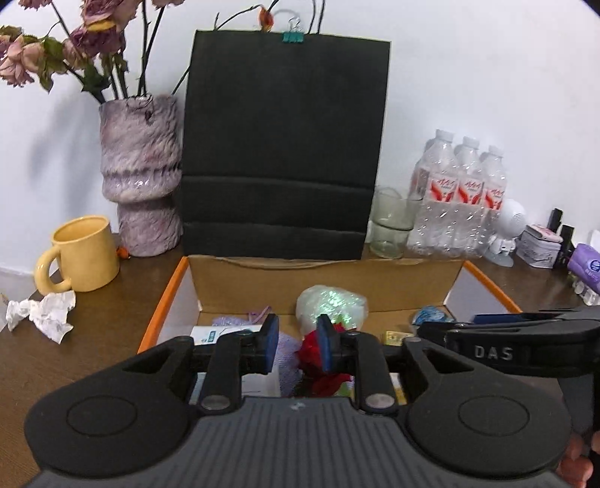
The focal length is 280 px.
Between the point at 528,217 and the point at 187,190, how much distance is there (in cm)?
72.9

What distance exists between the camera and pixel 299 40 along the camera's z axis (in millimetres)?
278

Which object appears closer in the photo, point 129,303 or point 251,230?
point 129,303

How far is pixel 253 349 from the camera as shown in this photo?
96 millimetres

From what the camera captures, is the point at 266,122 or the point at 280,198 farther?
the point at 280,198

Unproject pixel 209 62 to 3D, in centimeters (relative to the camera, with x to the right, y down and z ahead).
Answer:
(-11.1, -23.4, 27.7)

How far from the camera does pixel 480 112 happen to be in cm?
40.6

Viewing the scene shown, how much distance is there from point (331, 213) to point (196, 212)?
18.1 centimetres

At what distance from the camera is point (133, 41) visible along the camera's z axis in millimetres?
323

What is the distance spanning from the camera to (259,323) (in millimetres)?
276

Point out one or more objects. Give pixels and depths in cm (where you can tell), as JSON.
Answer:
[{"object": "yellow mug", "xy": [81, 253], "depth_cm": 27.7}, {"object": "shiny clear bag", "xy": [332, 304]}, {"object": "black paper bag", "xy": [281, 150], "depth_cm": 33.3}, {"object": "crumpled white paper", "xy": [41, 314]}]

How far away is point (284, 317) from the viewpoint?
30.5 centimetres

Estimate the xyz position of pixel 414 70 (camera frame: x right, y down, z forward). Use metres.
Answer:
(0.199, -0.310, 0.377)

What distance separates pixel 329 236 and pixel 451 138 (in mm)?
278

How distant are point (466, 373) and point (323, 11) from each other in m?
0.50

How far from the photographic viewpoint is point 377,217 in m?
0.45

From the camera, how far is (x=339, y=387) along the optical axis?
0.19m

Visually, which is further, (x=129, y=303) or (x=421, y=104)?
(x=421, y=104)
